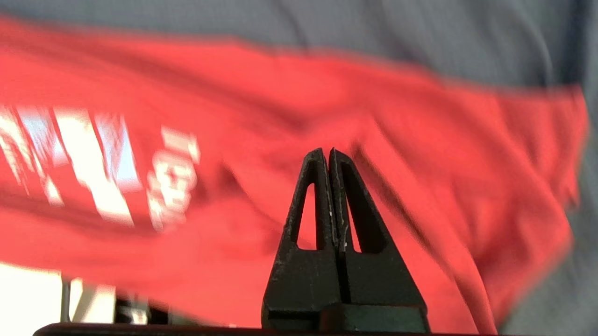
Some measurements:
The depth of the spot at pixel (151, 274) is 19 centimetres.
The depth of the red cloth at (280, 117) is 17 centimetres.
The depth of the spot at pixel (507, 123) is 15 centimetres.
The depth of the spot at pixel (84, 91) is 18 centimetres.
